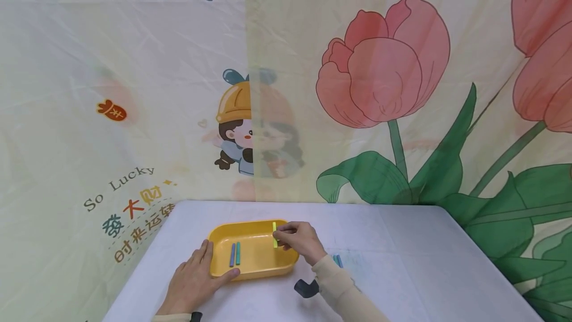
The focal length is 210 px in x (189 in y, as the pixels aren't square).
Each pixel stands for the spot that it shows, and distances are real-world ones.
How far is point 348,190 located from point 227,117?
0.49 metres

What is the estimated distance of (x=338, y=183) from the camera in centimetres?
72.6

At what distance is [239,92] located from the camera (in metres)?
0.53

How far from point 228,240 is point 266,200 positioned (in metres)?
0.21

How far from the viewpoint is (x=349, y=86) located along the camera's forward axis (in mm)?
499

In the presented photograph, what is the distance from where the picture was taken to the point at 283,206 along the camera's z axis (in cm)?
79.1

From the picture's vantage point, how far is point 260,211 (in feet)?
2.54

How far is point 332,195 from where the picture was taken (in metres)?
0.76

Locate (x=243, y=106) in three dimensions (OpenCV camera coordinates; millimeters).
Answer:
(-115, -158, 549)

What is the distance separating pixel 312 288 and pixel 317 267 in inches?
2.08

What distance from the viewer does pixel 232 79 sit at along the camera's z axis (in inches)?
20.22

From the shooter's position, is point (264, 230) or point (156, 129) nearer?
point (156, 129)

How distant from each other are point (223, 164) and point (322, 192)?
35.4 centimetres

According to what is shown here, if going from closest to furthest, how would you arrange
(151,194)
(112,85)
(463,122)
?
(112,85), (463,122), (151,194)

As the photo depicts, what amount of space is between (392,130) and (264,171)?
1.318 ft

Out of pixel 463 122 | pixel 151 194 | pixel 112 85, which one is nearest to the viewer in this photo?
pixel 112 85

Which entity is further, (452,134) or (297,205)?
(297,205)

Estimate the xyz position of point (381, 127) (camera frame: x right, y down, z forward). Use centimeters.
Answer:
(26.2, -10.4, 58.4)

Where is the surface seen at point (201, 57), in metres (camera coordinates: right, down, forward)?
(-0.196, -0.264, 0.481)

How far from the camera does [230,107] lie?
55.8 centimetres

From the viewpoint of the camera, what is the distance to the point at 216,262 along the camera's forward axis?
57.2 cm

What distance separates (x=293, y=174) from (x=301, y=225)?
0.22 metres

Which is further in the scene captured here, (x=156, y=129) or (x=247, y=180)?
(x=247, y=180)
